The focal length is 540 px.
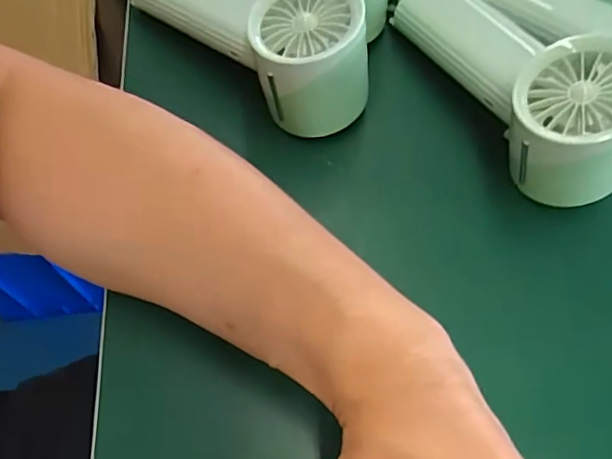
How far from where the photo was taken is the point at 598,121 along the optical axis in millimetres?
287

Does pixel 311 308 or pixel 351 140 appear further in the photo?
pixel 351 140

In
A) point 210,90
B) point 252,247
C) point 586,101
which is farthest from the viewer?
point 210,90

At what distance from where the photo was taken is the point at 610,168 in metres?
0.286

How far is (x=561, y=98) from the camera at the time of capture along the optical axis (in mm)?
288

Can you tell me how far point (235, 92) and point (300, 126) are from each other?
0.188ft

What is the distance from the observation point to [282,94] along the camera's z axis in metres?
0.314

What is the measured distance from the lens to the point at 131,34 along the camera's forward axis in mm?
416

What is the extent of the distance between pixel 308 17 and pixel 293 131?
66mm

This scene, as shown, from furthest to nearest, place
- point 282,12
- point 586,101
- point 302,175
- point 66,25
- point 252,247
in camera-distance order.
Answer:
point 66,25
point 302,175
point 282,12
point 586,101
point 252,247

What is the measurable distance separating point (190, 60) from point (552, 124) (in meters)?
0.230

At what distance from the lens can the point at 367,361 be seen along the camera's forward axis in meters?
0.198

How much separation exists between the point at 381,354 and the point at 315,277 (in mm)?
40

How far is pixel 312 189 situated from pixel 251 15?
0.335ft

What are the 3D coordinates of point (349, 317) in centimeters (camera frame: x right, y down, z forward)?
(1.6, 3.5, 20.5)

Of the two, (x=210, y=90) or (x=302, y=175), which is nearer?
(x=302, y=175)

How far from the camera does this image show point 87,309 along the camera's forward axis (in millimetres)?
1076

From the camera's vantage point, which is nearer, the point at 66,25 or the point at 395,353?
the point at 395,353

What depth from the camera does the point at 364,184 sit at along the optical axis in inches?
13.70

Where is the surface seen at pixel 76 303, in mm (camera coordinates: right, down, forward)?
(-463, 152, 1054)

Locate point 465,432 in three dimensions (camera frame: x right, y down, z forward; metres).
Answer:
(0.056, 0.072, 0.184)

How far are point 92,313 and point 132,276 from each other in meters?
0.915

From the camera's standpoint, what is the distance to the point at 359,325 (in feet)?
0.668
